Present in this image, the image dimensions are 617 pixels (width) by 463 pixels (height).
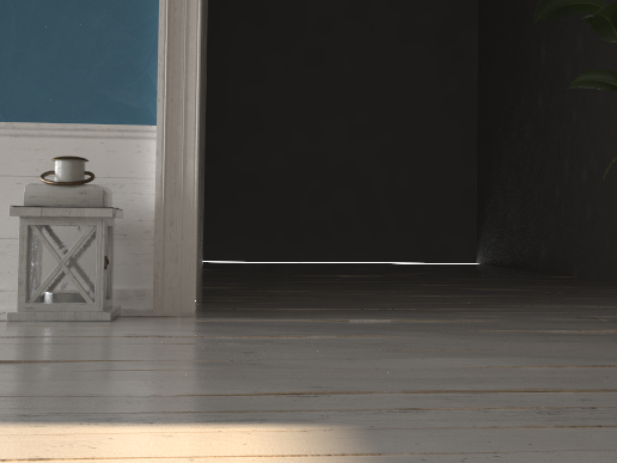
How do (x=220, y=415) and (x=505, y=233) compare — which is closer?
(x=220, y=415)

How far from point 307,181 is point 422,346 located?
23.2ft

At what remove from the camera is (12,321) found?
10.1ft

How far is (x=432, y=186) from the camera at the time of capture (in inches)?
375

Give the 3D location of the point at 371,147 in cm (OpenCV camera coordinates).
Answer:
(57, -76, 951)

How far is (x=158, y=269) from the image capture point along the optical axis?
133 inches

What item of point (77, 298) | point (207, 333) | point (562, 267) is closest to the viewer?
point (207, 333)

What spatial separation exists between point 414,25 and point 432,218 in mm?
1763

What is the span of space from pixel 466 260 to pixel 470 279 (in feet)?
11.5

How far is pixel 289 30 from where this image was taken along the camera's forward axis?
9.48m

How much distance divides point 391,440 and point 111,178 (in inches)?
89.5

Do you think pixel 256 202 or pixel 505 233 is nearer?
pixel 505 233

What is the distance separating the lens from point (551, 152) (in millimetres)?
7101

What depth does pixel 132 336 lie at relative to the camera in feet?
8.66

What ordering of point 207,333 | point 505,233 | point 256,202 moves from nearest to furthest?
point 207,333 → point 505,233 → point 256,202

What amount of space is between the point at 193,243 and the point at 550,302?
4.86 ft

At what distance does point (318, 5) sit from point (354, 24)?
0.36m

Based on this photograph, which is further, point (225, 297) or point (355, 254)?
point (355, 254)

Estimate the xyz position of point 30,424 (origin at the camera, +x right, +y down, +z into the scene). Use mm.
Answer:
(-369, 256, 1461)

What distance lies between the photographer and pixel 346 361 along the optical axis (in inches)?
84.0

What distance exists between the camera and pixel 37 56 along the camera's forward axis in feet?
11.2

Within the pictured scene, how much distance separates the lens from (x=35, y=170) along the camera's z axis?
3.42 meters

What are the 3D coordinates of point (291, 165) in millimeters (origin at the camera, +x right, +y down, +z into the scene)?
(-150, -589, 9472)
